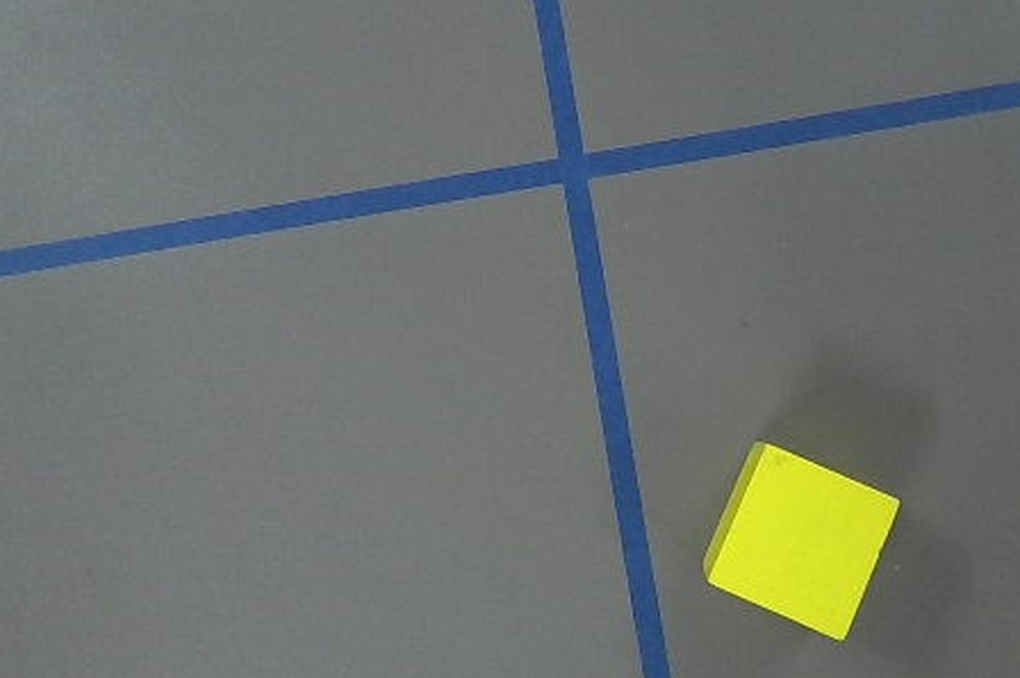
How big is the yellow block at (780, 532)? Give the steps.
Physical size ≈ 5.2 cm
Endpoints: (727, 509), (870, 570)
Size in the image = √((870 - 727)² + (570 - 509)²) = 155 px
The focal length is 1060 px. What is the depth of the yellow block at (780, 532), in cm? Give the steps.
Depth = focal length · physical size / size in the image = 1060 · 5.2 / 155 = 35.6 cm
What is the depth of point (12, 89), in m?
0.421
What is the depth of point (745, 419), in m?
0.409
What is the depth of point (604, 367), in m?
0.411
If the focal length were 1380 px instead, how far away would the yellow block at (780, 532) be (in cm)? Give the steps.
Depth = focal length · physical size / size in the image = 1380 · 5.2 / 155 = 46.3 cm
